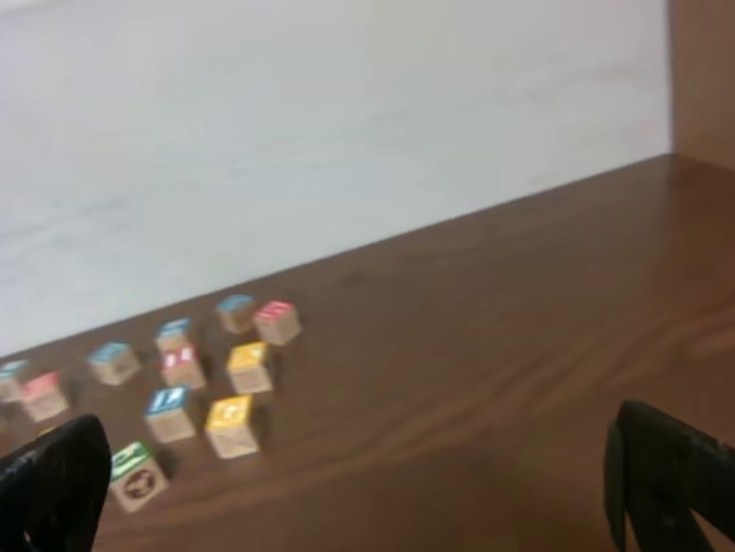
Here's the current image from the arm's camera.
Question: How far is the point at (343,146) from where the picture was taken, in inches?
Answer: 23.1

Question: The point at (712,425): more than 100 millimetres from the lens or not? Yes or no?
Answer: yes

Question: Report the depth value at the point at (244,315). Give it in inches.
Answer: 20.1

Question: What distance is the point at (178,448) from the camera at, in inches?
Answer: 15.1

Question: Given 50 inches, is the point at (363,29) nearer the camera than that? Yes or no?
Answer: yes

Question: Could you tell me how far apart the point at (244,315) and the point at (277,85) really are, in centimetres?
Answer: 25.5

